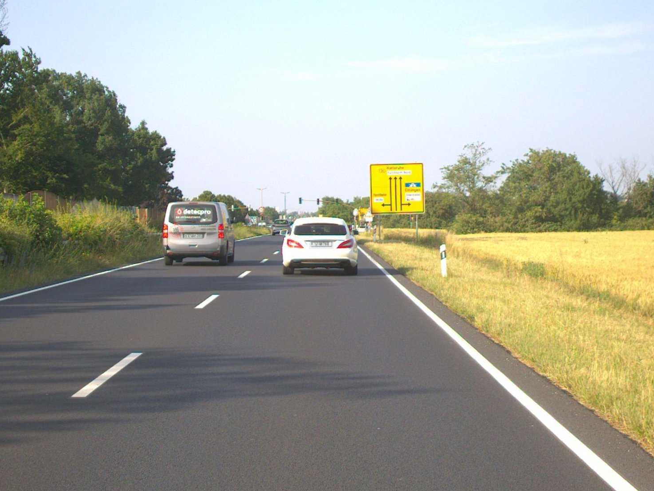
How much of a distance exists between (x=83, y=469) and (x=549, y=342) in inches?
347

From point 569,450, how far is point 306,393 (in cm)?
352

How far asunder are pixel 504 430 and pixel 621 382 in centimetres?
243

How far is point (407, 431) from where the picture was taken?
10887 mm

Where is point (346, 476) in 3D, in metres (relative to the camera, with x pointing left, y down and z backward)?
(-0.11, 1.34, -8.90)

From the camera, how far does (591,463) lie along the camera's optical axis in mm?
9333

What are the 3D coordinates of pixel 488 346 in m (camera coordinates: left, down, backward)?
(-1.85, 1.15, -17.49)

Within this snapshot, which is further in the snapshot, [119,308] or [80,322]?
[119,308]

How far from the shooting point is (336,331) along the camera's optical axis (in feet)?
64.6

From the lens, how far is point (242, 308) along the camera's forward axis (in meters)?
24.4

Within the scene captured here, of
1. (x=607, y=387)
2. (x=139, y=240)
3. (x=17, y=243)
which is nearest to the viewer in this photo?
(x=607, y=387)

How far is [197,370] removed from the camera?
48.5ft

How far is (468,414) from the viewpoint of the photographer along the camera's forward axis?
1172 cm

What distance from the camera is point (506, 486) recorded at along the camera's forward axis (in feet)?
28.2

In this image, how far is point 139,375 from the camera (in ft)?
47.3

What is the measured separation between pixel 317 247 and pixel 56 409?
24.7 meters

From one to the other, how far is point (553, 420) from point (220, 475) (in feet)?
10.8

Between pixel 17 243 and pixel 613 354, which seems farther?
pixel 17 243

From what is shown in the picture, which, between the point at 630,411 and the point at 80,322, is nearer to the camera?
the point at 630,411

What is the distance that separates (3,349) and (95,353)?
4.14 ft

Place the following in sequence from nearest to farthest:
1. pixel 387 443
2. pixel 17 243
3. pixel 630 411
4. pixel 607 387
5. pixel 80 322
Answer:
pixel 387 443 → pixel 630 411 → pixel 607 387 → pixel 80 322 → pixel 17 243

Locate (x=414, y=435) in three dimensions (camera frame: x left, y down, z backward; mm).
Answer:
(-607, 1303, -10563)

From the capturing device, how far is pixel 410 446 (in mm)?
10097
